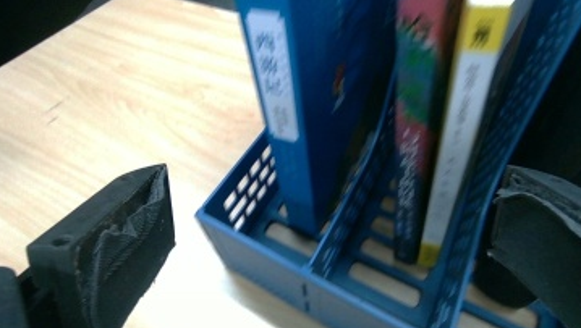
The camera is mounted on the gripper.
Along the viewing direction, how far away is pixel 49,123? 432 millimetres
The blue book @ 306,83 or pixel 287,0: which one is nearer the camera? Pixel 287,0
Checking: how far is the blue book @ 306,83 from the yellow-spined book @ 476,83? 83 millimetres
